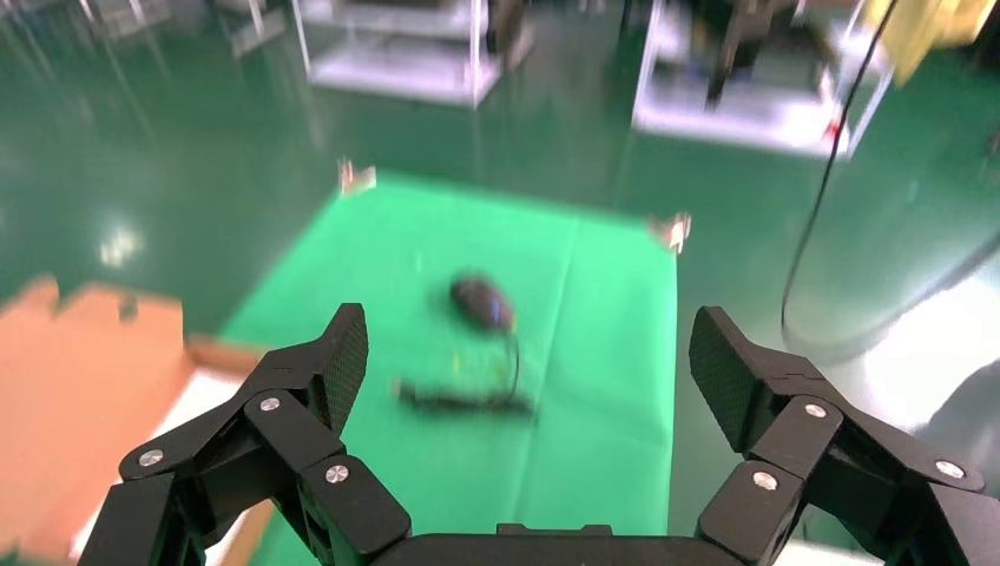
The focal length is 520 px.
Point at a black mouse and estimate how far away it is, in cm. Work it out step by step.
Location: (480, 301)
Edges: (457, 278), (510, 330)
Span in pixels = sqrt((510 - 457)^2 + (330 - 278)^2) = 74 px
Physical span: about 9.6 cm
Depth = focal length * physical span / span in pixels = 520 * 9.6 / 74 = 67.5 cm
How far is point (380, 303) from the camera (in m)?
0.669
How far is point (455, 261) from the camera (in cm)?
72.3
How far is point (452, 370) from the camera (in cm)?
60.4
